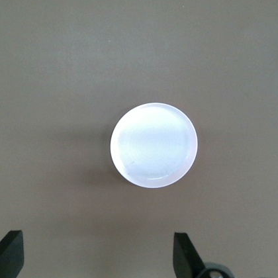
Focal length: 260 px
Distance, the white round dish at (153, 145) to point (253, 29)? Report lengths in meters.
It comes to 0.311 m.
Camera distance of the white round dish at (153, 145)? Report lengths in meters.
Looks like 0.562 m.
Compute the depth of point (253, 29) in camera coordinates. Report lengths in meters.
Close to 0.540 m.
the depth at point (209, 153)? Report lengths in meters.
It's about 0.581 m away.
